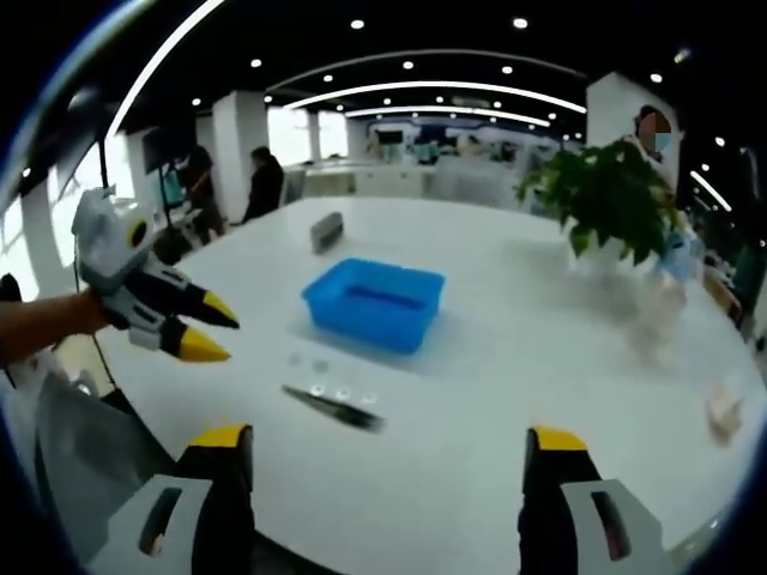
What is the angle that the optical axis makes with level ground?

32 degrees

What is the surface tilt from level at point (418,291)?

79 degrees

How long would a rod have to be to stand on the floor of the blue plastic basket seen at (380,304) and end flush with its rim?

5.0 centimeters

